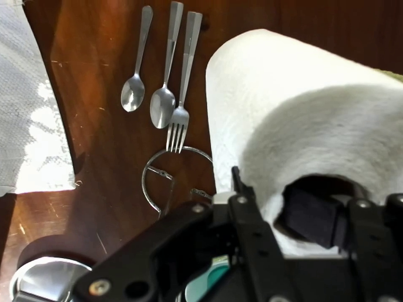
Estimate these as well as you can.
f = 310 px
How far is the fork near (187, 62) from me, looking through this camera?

Roughly 0.400 metres

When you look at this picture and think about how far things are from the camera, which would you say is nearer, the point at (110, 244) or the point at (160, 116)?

The point at (160, 116)

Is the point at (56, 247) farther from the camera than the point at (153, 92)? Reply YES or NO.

YES

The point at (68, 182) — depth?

Roughly 0.476 metres

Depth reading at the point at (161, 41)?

Roughly 0.394 metres

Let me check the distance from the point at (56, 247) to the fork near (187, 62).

Roughly 0.384 metres

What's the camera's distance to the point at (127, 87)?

Roughly 0.403 metres

